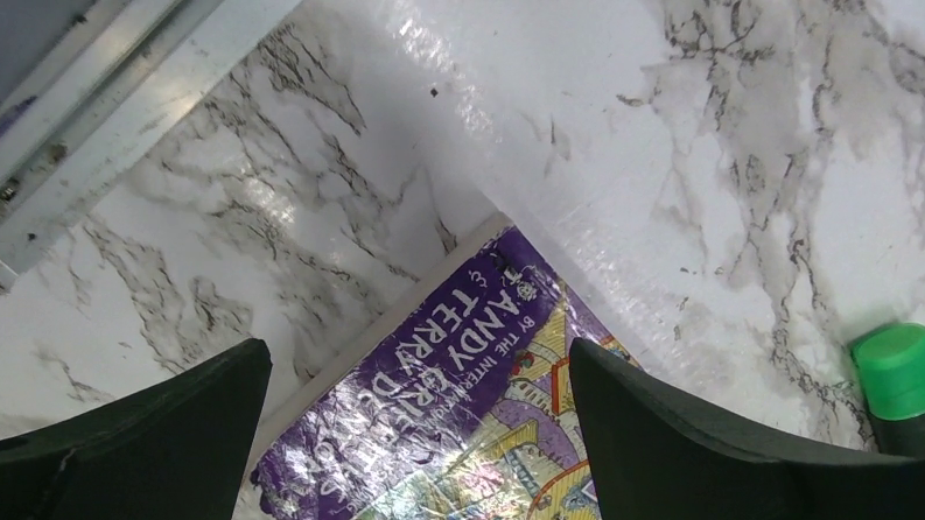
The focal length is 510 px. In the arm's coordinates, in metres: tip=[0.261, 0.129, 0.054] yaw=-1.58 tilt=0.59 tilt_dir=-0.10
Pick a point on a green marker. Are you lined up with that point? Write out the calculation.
Green marker: pixel (892, 352)
Where the gripper would land: (416, 327)
Offset right in the image ~ 0.181 m
Offset up in the image ~ -0.018 m
Image right, in the arm's axes = (cos(yaw), sin(yaw)) = (cos(-1.58), sin(-1.58)) = (-0.009, -1.000)
Image up, in the arm's axes = (-sin(yaw), cos(yaw)) = (1.000, -0.009)
Move = offset right * image right + offset up * image up = 0.181 * (-0.009, -1.000) + (-0.018) * (1.000, -0.009) = (-0.020, -0.181) m
Goal = tip + move = (0.261, 0.129) + (-0.020, -0.181) = (0.241, -0.052) m
Length of the move = sqrt((-0.020)**2 + (-0.181)**2) = 0.182 m
Lined up (within 0.02 m)? 0.182 >= 0.02, so no
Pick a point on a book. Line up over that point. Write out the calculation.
Book: pixel (425, 463)
Where the gripper would land: (416, 327)
Offset right in the image ~ 0.002 m
Offset up in the image ~ -0.052 m
Image right, in the arm's axes = (cos(yaw), sin(yaw)) = (cos(-1.58), sin(-1.58)) = (-0.009, -1.000)
Image up, in the arm's axes = (-sin(yaw), cos(yaw)) = (1.000, -0.009)
Move = offset right * image right + offset up * image up = 0.002 * (-0.009, -1.000) + (-0.052) * (1.000, -0.009) = (-0.052, -0.002) m
Goal = tip + move = (0.261, 0.129) + (-0.052, -0.002) = (0.209, 0.127) m
Length of the move = sqrt((-0.052)**2 + (-0.002)**2) = 0.052 m
Lined up before the move (within 0.02 m)? 0.052 >= 0.02, so no
